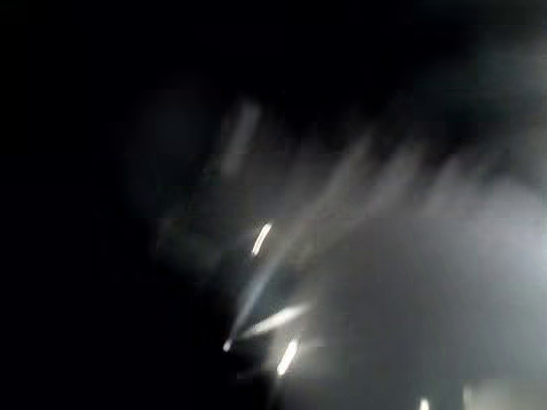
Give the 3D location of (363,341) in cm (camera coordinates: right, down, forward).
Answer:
(2.4, 3.6, 8.0)

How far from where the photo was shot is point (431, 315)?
80mm

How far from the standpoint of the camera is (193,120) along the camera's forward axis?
0.353ft

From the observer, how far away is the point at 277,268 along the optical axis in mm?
85

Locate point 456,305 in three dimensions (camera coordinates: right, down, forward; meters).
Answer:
(0.049, 0.027, 0.080)

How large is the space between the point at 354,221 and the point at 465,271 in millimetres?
34

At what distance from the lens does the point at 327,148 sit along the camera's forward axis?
0.261ft

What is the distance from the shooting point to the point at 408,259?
0.266 ft

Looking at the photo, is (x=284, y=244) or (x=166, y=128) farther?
(x=166, y=128)

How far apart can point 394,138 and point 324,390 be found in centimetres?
6.6

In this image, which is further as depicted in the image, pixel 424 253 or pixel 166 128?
pixel 166 128

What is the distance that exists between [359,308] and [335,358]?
0.015 m

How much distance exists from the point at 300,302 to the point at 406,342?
2.9cm

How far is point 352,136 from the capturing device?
7.8 cm

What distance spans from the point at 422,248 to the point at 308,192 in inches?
1.36

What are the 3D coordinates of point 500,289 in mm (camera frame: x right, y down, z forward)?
(74, 28, 97)

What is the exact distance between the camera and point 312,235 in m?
0.082

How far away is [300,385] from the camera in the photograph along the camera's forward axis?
0.261 feet

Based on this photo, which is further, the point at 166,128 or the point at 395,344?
the point at 166,128

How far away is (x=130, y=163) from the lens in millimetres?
99
